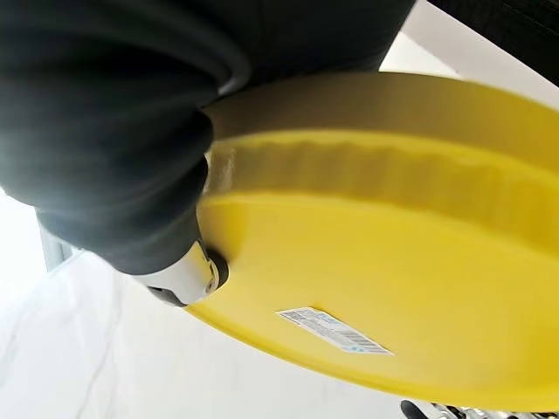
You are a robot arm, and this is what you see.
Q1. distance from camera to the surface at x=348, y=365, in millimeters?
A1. In this image, the depth of the surface at x=348, y=365 is roughly 204 millimeters.

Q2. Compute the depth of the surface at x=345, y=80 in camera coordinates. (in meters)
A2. In this image, the depth of the surface at x=345, y=80 is roughly 0.069 meters.

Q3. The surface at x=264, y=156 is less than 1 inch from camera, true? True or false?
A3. False

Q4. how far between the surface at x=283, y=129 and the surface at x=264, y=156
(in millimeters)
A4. Going straight from the surface at x=283, y=129 to the surface at x=264, y=156 covers 8 millimeters.

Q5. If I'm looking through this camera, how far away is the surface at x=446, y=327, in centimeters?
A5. From the viewpoint of this photo, the surface at x=446, y=327 is 12.4 centimeters away.

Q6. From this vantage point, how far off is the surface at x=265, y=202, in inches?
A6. From where the picture was taken, the surface at x=265, y=202 is about 2.8 inches away.

